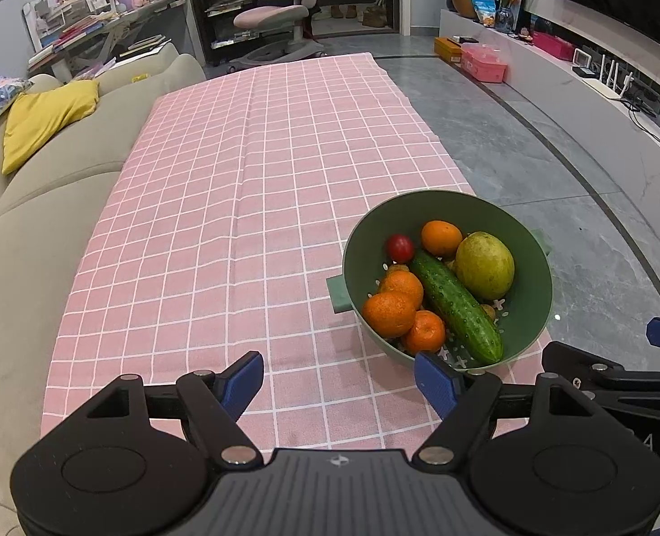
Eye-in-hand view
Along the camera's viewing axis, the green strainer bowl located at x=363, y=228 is 12.6 in out.
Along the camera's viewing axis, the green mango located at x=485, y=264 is 11.6 in out.
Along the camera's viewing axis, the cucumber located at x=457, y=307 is 11.5 in out.
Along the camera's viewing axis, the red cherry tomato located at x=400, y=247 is 13.7 in out.
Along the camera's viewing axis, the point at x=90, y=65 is 47.5 in out.
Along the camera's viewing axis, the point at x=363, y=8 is 115.5 in out.
